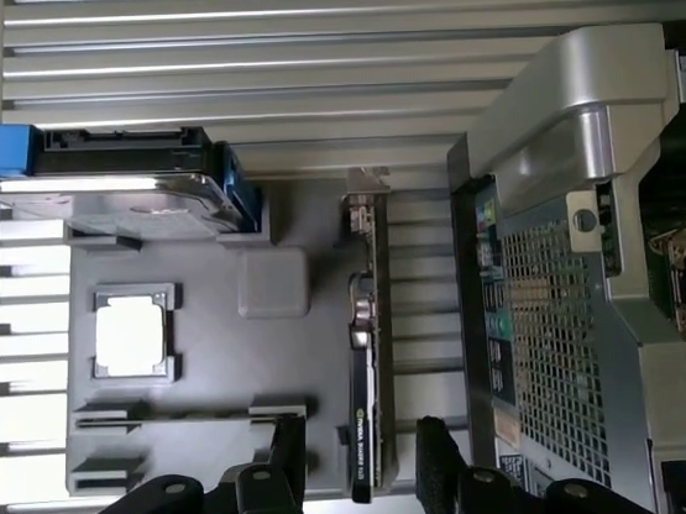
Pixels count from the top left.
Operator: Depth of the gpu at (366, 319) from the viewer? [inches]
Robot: 10.2in
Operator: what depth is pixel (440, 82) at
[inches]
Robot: 14.0in
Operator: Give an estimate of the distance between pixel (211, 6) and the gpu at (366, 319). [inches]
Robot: 10.3in
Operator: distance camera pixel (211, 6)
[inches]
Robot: 13.9in
